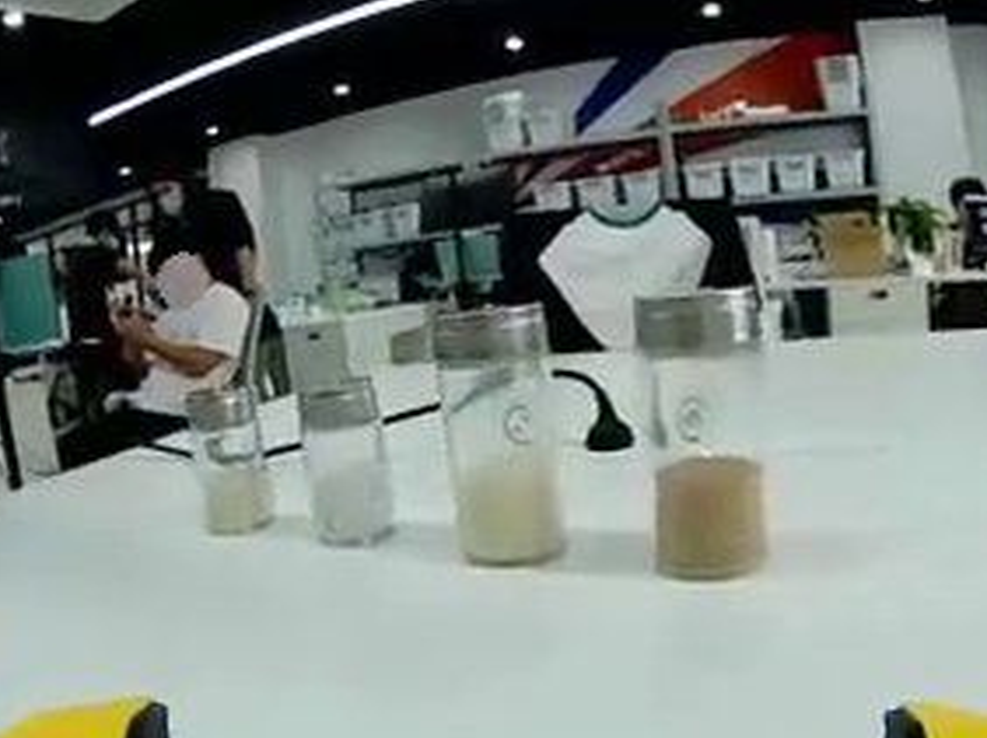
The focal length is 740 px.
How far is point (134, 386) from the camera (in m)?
2.190
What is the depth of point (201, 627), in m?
0.299
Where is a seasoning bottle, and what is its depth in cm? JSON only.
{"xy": [341, 421], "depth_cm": 38.4}
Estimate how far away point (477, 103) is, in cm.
545.2
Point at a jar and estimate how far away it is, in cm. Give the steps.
Pixel: (488, 351)
Endpoints: (450, 442), (554, 431)
Size in the image = √((554 - 450)² + (442 - 431)²) = 105 px
Physical size ≈ 4.9 cm
Distance = focal length × physical size / size in the image = 740 × 4.9 / 105 = 34.5 cm
